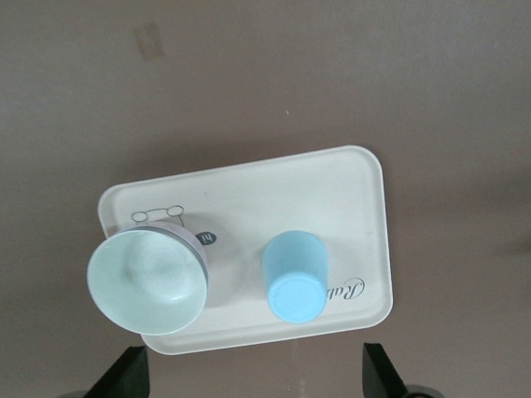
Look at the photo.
The vertical component of the tray at column 258, row 196's offset from the gripper axis, in the wrist image, is 62 millimetres up.
As far as I can tell, the tray at column 258, row 196 is 390 millimetres from the camera.
